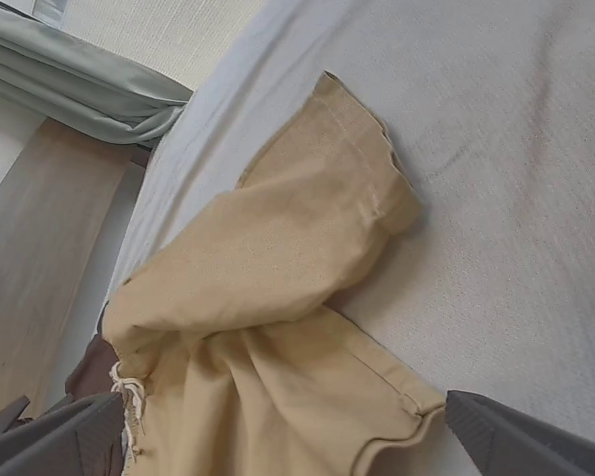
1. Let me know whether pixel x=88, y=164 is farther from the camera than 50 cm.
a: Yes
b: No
a
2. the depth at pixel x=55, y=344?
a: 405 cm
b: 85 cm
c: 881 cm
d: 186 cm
b
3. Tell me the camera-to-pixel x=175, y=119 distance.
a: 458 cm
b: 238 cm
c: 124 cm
c
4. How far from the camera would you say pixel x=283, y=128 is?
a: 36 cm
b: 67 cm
a
